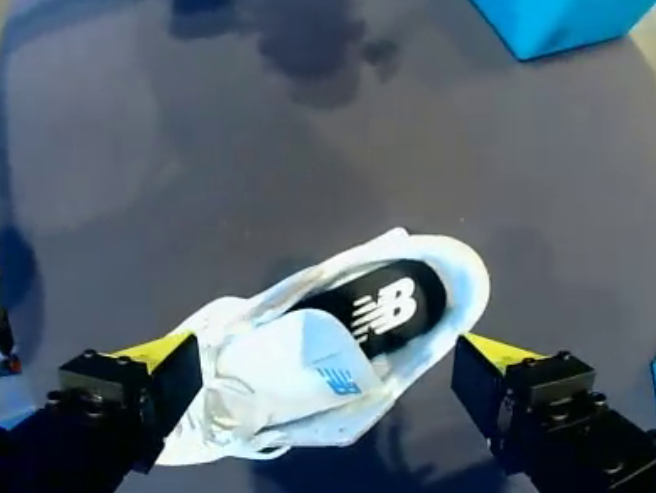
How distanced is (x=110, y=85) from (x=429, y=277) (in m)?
0.365

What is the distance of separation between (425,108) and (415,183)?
78 mm

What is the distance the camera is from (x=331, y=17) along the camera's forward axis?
0.322 metres

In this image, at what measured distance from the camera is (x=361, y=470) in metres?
0.264

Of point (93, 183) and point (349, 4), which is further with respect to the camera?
point (349, 4)

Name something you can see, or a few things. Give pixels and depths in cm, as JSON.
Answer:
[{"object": "dark insole", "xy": [376, 309], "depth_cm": 23.3}, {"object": "tongue", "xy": [302, 367], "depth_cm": 17.4}]

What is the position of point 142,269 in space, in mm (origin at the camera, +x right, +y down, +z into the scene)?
(-160, 23, 278)

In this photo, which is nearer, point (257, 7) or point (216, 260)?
point (216, 260)

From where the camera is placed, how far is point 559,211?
303 millimetres

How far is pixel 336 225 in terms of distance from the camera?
29.1cm

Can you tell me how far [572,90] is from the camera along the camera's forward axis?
328 mm

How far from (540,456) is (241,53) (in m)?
0.373

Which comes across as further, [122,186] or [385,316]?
[122,186]

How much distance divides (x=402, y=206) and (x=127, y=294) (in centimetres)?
25.1

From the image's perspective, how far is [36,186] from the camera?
11.08 inches

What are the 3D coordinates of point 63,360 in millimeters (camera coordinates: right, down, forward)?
(-253, 118, 261)

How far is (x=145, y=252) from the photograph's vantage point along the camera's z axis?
280 mm

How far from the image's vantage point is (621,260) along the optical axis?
0.300 metres
